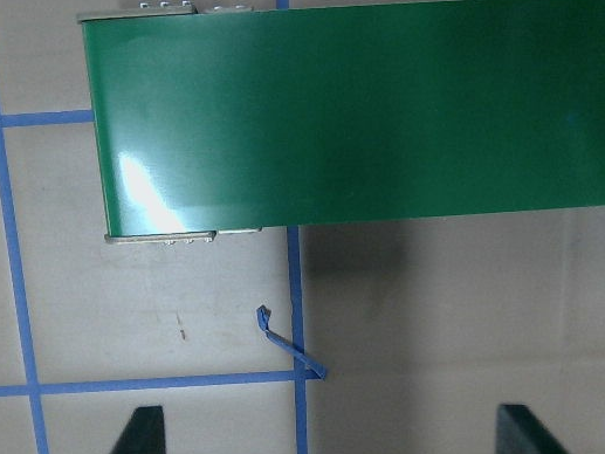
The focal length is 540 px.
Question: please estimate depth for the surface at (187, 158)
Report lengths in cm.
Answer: 38.0 cm

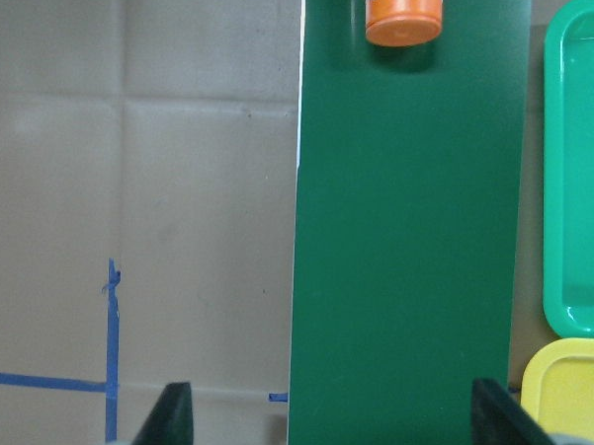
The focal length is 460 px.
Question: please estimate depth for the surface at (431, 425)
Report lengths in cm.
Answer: 31.4 cm

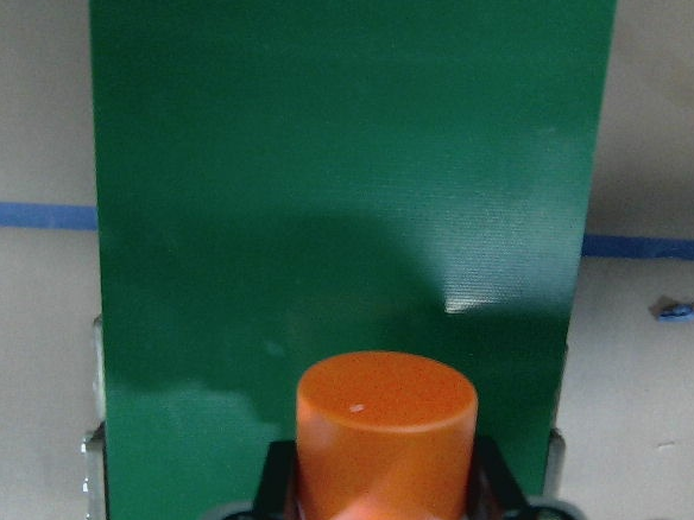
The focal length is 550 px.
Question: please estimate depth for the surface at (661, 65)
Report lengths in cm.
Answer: 24.2 cm

